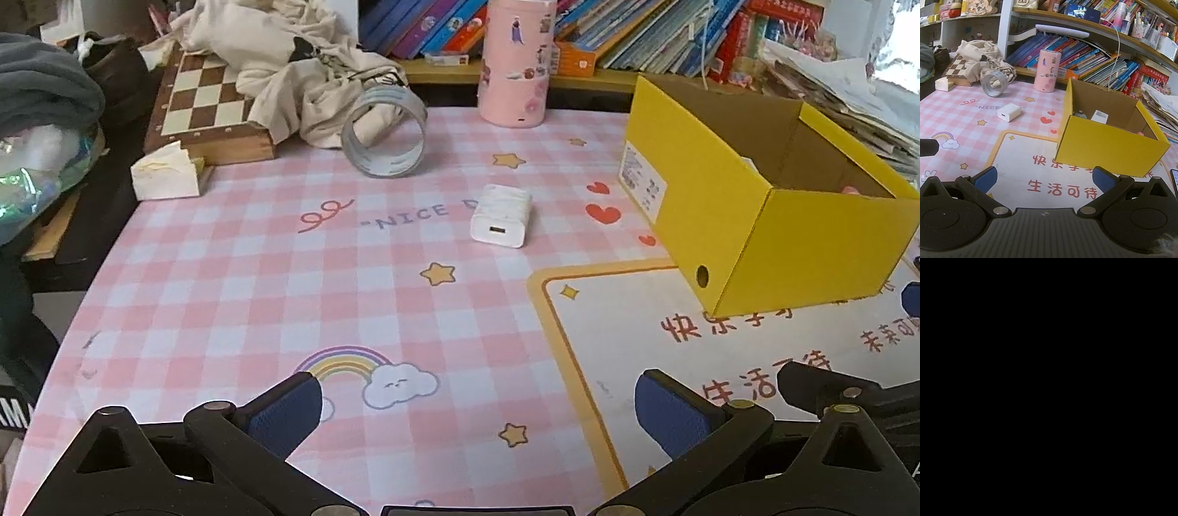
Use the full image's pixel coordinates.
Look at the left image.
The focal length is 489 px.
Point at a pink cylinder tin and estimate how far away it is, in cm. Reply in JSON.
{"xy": [518, 60], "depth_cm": 54.6}
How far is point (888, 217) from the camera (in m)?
0.314
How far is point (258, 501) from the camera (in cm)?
6.0
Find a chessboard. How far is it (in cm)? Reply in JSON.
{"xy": [206, 102], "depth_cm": 46.0}
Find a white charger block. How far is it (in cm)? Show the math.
Pixel: (500, 216)
Opposite edges: (474, 210), (529, 221)
Size in the image = sqrt((529 - 474)^2 + (221 - 210)^2) = 56 px
True size ≈ 4.6 cm
Depth = focal length * true size / size in the image = 489 * 4.6 / 56 = 40.2 cm
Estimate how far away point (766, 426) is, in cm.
7.9
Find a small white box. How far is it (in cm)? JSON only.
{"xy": [166, 177], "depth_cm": 41.3}
